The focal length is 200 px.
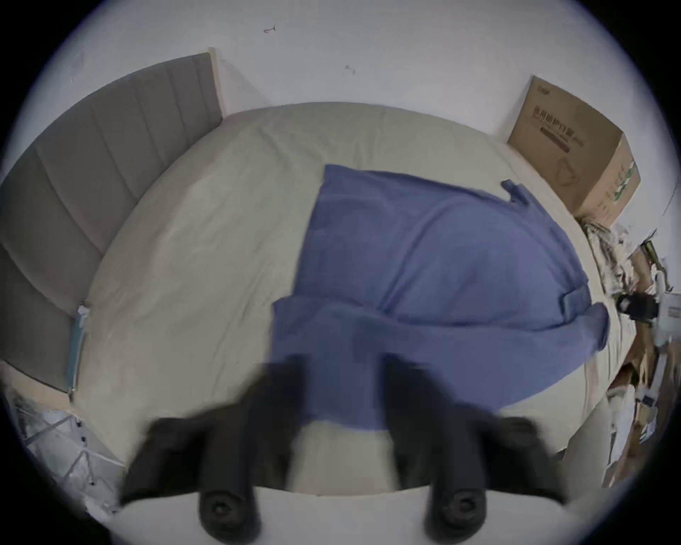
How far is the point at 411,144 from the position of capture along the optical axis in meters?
0.437

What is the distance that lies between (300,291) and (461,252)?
22.1 cm

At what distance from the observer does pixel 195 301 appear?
0.203 m

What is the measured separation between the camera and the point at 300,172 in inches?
13.24

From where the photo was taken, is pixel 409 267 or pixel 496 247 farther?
pixel 496 247

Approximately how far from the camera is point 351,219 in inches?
10.78

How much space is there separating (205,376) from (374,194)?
0.333 m

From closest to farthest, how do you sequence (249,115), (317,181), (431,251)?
(431,251) → (317,181) → (249,115)

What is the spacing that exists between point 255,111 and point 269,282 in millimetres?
865

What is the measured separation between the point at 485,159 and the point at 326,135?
50.4cm

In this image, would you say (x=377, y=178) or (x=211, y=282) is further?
(x=377, y=178)

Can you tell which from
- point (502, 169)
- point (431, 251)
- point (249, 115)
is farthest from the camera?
point (249, 115)

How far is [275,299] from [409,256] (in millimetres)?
161

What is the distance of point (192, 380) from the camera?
15.7 cm

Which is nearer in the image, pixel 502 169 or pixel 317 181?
pixel 317 181

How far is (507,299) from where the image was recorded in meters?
0.216

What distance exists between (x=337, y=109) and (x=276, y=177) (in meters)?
0.543

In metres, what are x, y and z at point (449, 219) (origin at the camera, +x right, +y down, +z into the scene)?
(0.157, -0.078, 0.258)

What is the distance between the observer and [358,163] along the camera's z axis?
1.180 feet

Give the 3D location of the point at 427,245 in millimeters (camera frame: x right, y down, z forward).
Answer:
(109, -36, 238)

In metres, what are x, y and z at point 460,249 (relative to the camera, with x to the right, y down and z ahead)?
(0.168, -0.034, 0.251)

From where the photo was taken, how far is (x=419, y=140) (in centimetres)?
46.2

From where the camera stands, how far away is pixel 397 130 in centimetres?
49.1
